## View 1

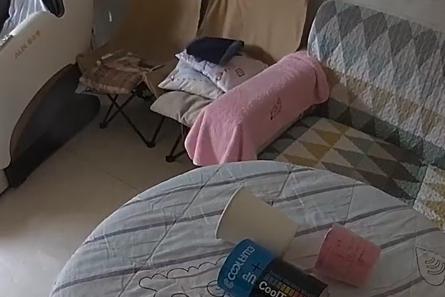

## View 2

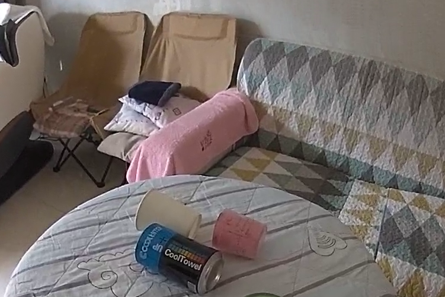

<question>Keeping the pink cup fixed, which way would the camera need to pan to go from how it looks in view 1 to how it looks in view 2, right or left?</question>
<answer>Right</answer>
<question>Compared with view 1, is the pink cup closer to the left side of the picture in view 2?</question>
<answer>Yes</answer>
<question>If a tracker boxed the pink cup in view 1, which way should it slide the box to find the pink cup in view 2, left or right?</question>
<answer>Left</answer>
